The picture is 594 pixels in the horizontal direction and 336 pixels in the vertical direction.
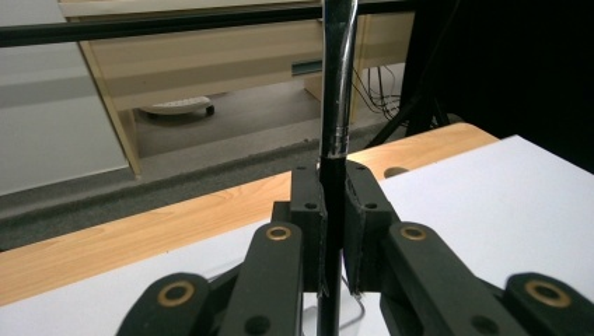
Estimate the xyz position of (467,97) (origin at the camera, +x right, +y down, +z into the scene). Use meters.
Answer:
(0.761, -0.317, 1.358)

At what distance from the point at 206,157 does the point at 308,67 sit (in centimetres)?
67.4

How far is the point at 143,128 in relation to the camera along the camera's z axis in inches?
67.84

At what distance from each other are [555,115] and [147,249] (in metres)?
1.317

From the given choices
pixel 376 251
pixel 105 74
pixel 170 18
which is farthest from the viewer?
pixel 105 74

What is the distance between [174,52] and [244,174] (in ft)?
1.919

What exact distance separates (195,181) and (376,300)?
1213mm

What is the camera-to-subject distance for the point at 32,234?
1.122 metres

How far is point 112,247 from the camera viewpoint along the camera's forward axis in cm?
36.2

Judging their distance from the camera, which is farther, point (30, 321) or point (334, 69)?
point (30, 321)

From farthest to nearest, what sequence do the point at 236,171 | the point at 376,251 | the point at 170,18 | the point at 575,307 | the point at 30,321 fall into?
the point at 236,171, the point at 170,18, the point at 30,321, the point at 376,251, the point at 575,307

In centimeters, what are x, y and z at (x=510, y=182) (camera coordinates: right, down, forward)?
(31.0, 2.2, 43.9)

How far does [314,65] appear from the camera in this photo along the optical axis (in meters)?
1.505

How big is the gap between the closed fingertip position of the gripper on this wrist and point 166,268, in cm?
27.2

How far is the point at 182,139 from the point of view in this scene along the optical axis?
5.370ft

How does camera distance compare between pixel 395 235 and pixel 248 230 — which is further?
pixel 248 230

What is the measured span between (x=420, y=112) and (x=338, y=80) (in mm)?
1565

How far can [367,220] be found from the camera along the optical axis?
7.7cm

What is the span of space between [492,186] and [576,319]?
0.447 meters

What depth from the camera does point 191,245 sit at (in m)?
0.342

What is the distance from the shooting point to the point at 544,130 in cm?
110.7

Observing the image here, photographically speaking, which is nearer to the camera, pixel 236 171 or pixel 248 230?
pixel 248 230

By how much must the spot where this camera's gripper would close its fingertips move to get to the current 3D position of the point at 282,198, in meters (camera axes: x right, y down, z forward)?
(-0.031, 0.035, 0.318)

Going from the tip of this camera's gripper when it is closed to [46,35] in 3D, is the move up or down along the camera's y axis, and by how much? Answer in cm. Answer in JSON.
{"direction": "up", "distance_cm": 31.9}

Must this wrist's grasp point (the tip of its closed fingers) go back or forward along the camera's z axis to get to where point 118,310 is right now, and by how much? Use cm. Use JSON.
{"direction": "forward", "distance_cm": 16.9}

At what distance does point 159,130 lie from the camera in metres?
1.700

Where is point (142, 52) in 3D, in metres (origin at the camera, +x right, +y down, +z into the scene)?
(-0.576, -0.428, 1.121)
